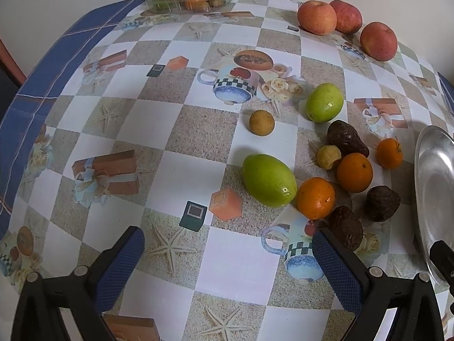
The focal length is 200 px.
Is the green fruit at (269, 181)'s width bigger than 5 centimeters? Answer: no
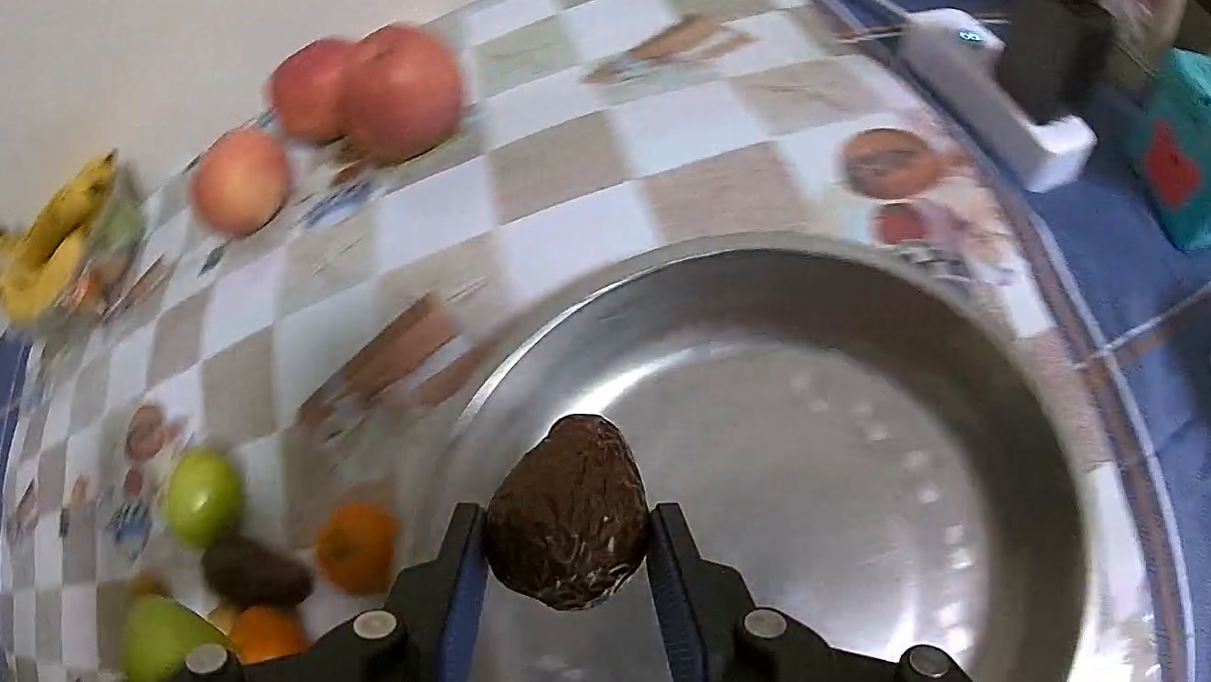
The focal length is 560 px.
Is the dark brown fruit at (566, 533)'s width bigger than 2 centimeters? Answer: yes
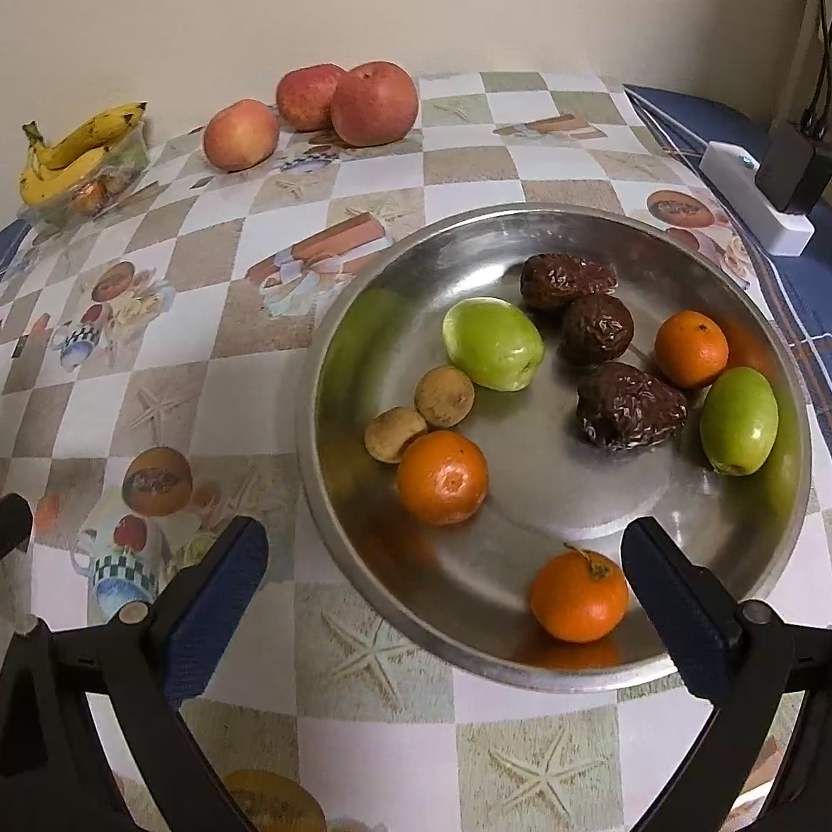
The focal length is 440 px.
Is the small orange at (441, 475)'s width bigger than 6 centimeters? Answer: no
